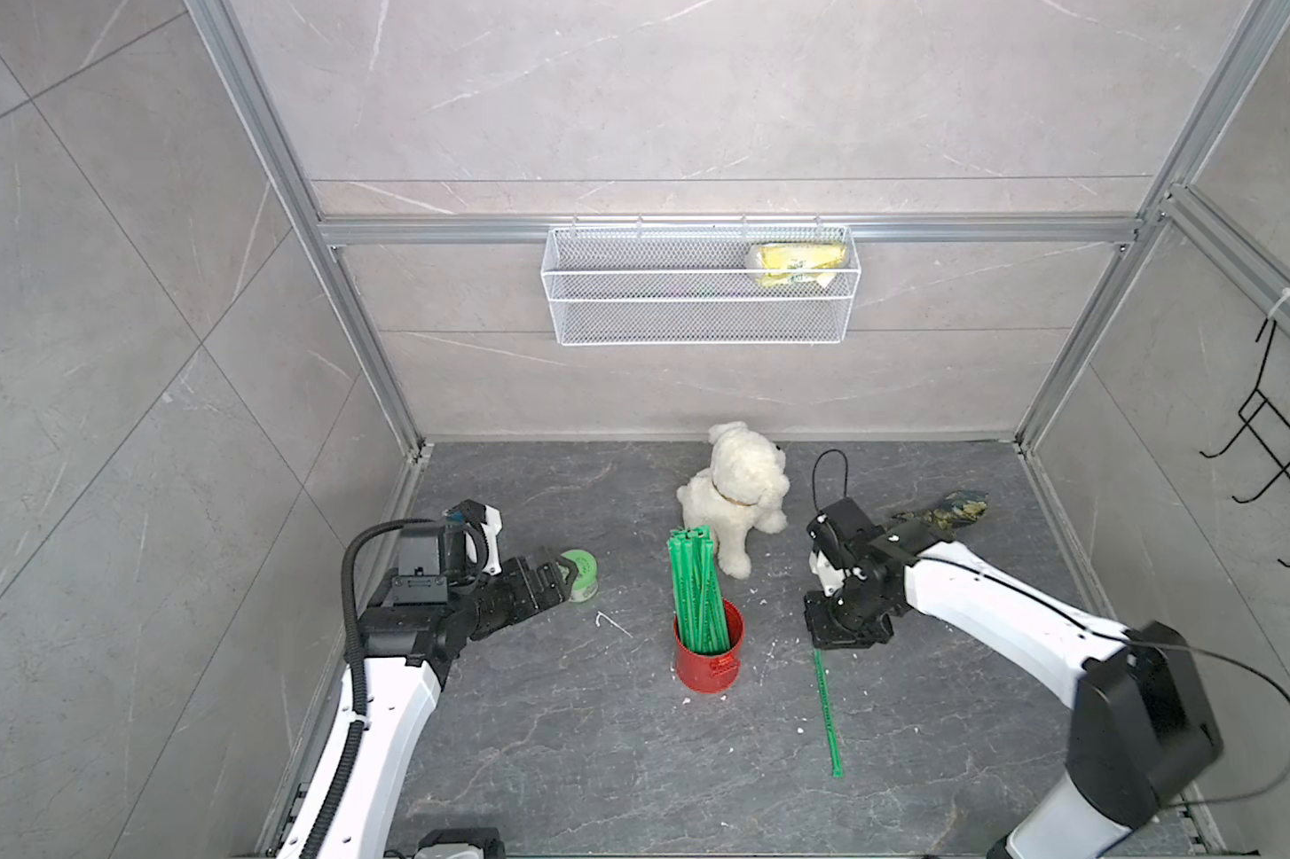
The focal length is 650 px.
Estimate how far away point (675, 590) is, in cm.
84.8
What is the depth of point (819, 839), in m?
0.80
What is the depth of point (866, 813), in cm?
81.6
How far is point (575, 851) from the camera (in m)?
0.79
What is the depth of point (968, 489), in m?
1.16
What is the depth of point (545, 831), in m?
0.80
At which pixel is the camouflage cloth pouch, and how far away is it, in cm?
(959, 509), 107.3 cm
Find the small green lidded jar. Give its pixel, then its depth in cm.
(586, 578), 99.1 cm
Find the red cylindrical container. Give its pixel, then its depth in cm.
(707, 673), 85.3 cm
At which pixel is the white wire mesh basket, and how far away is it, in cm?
(788, 285), 90.9 cm
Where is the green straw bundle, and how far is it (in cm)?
(703, 621), 86.3 cm
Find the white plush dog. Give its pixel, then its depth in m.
(742, 492), 0.945 m
